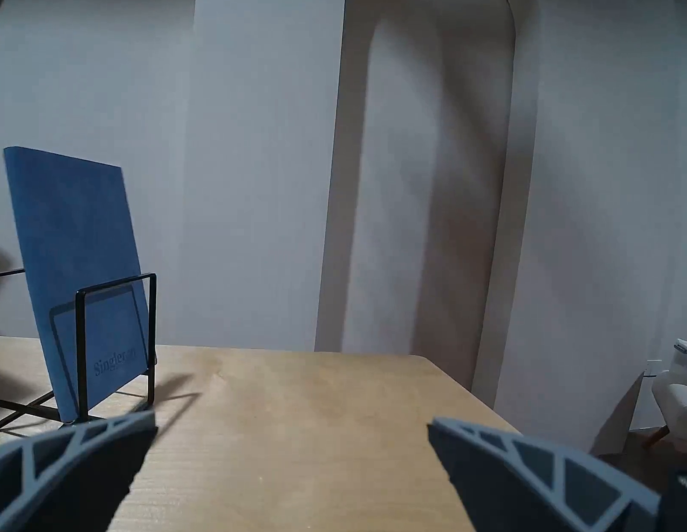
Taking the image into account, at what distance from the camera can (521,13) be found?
1716 mm

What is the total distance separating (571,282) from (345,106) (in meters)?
1.157

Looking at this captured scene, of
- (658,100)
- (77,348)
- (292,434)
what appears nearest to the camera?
(77,348)

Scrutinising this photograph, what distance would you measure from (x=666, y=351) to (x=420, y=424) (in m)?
2.293

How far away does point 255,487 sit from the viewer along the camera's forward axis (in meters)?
0.297

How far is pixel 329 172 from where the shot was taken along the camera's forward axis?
4.748 feet

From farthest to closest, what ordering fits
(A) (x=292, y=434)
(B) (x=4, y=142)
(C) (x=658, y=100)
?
(C) (x=658, y=100), (B) (x=4, y=142), (A) (x=292, y=434)

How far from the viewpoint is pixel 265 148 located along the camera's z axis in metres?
1.388

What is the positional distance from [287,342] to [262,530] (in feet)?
4.031

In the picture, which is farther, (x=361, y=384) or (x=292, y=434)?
(x=361, y=384)

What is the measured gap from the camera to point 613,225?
1766 mm

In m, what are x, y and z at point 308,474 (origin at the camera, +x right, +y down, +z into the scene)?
(-0.026, 0.171, 0.324)

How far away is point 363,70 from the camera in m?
1.635

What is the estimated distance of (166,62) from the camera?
56.73 inches

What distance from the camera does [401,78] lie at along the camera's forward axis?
1.677 metres

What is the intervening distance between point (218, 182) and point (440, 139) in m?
0.922

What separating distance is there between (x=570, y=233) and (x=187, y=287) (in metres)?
1.505

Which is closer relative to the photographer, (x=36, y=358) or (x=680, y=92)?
(x=36, y=358)

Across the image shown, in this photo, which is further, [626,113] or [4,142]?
[626,113]

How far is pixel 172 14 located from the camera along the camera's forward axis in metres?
1.428

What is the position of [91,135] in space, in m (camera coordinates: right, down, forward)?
(-0.904, -0.492, 1.400)

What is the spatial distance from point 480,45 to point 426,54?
0.827ft

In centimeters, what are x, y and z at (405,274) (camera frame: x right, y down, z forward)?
(26.3, 3.2, 176.5)
